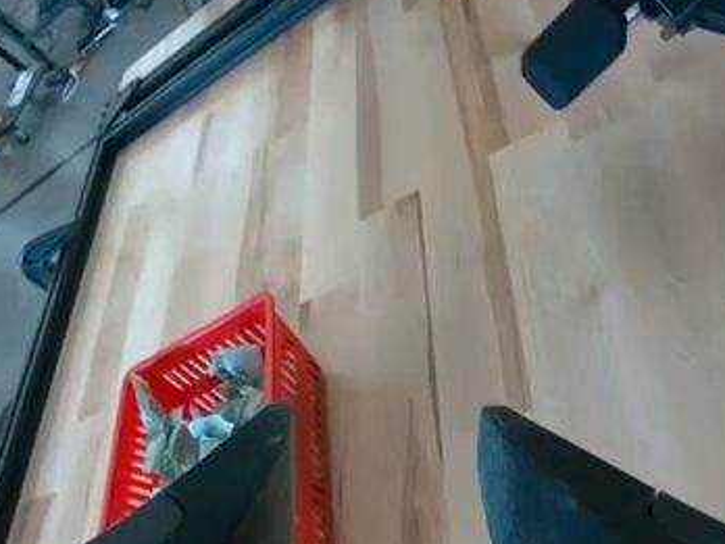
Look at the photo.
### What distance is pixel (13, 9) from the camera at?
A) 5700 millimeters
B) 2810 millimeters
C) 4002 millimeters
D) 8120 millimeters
C

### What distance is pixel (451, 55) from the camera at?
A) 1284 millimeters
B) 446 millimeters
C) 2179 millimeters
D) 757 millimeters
B

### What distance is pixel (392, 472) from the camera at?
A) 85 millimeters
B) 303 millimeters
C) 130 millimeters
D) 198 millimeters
B

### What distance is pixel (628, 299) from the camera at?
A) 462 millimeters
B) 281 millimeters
B

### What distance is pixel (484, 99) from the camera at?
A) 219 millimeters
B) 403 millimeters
B

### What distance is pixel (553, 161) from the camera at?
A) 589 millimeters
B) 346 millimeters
B

